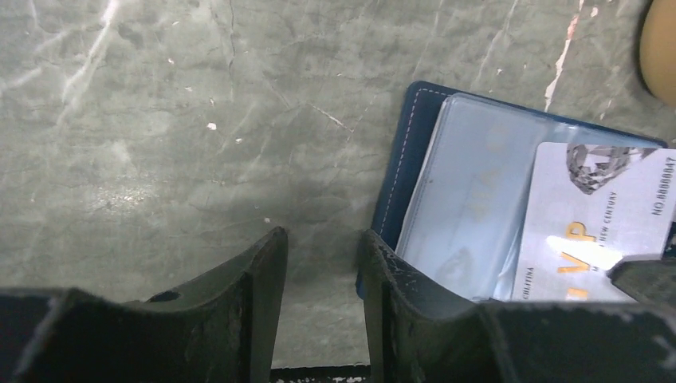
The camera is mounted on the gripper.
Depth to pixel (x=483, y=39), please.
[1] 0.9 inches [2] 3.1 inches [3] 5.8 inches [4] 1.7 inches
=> 3
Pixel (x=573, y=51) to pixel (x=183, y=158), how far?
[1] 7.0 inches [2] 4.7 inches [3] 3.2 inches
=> 1
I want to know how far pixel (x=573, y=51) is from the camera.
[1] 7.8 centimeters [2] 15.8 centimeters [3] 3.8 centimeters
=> 2
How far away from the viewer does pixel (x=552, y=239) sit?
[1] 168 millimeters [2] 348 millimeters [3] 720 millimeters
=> 1
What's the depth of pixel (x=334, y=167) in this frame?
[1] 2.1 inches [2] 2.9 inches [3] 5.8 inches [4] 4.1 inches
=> 3
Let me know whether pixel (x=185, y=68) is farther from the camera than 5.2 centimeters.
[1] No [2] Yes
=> 2
